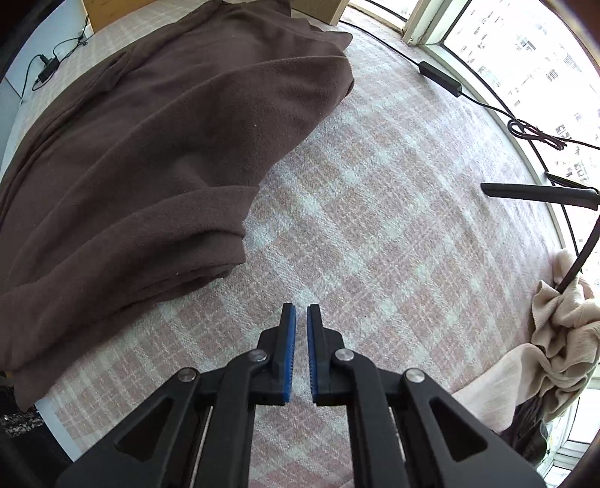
I need to know which is nearer the camera, the point at x=260, y=238 or the black power brick seen at x=441, y=77.
Options: the black power brick seen at x=441, y=77 | the point at x=260, y=238
Answer:
the point at x=260, y=238
From this vantage point, how far off is the point at x=219, y=328?
Options: 0.119 metres | 0.063 metres
Answer:
0.119 metres
What is the distance between the camera and the point at x=145, y=114?
Options: 0.059 metres | 0.127 metres
Answer:
0.127 metres
Say the depth of the point at x=183, y=341.
Options: 0.115 metres | 0.059 metres | 0.224 metres
Answer:
0.115 metres
What's the camera depth reading for the point at x=138, y=175?
Options: 0.203 metres | 0.056 metres | 0.107 metres
Answer:
0.107 metres
What's the straight distance from the point at x=183, y=341 over to the black power brick seen at x=441, y=77?
Options: 0.730 metres | 0.342 metres
Answer:
0.342 metres
How far does the point at x=210, y=212 lie from the point of view of this shot?
Options: 0.054 metres | 0.029 metres | 0.100 metres
Answer:
0.100 metres
